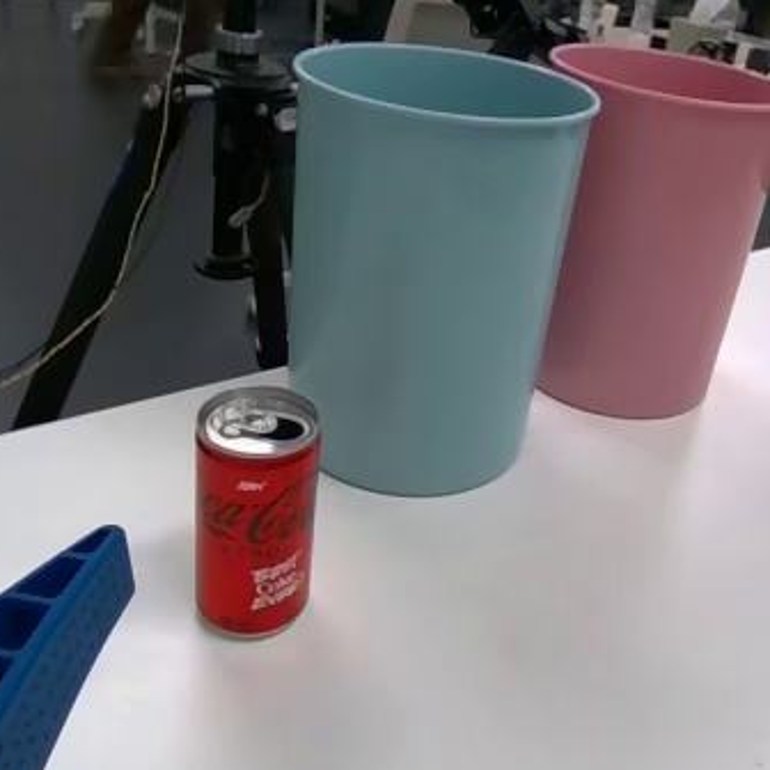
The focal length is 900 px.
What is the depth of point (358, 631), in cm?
41.0
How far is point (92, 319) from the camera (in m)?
0.881
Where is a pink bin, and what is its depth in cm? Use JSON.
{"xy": [674, 182], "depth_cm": 53.7}
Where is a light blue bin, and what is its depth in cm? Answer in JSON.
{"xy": [431, 228], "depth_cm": 43.3}
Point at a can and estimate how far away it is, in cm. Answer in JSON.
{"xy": [255, 466], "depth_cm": 35.9}
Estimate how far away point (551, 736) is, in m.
0.367
